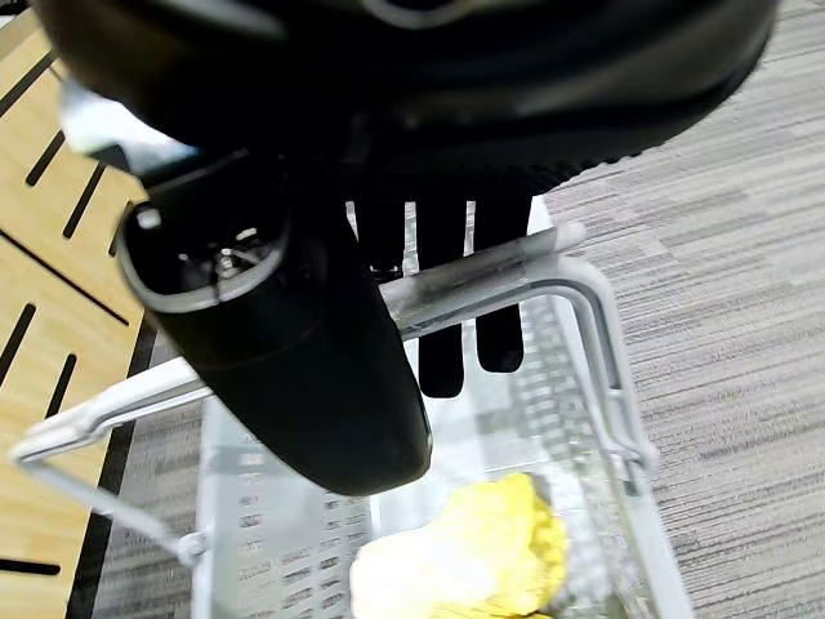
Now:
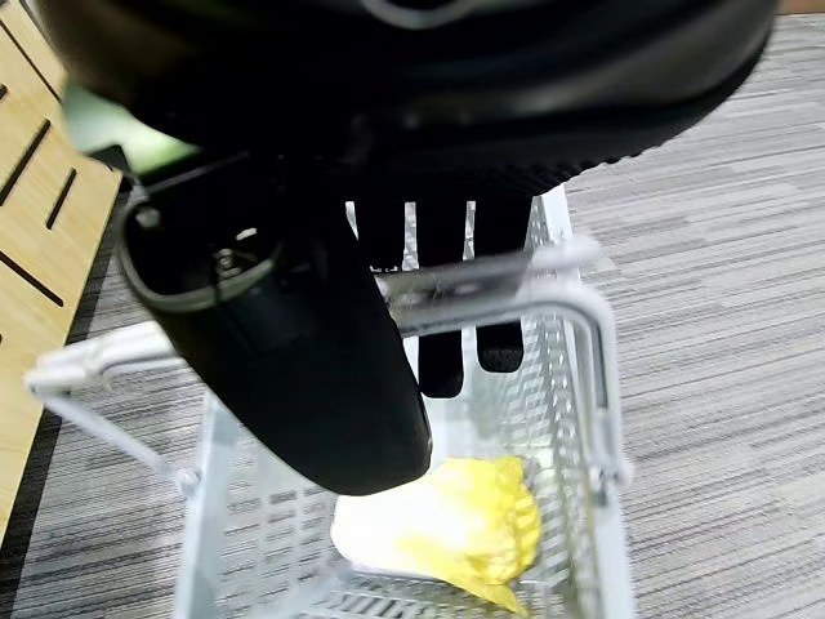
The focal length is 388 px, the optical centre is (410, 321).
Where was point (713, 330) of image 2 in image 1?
[782, 307]
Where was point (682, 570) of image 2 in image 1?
[755, 570]
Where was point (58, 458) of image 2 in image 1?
[132, 465]
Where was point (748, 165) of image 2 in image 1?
[811, 122]
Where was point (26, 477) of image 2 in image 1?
[104, 484]
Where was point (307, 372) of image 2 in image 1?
on the gripper
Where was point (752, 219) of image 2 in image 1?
[820, 181]
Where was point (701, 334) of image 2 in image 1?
[768, 312]
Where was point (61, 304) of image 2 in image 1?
[127, 325]
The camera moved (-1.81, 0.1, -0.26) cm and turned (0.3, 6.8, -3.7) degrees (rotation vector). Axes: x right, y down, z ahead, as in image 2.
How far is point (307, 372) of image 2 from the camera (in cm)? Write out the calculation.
Match in image 1: it moves with the camera, so can't triangulate
Depth by eye: about 6.9 cm
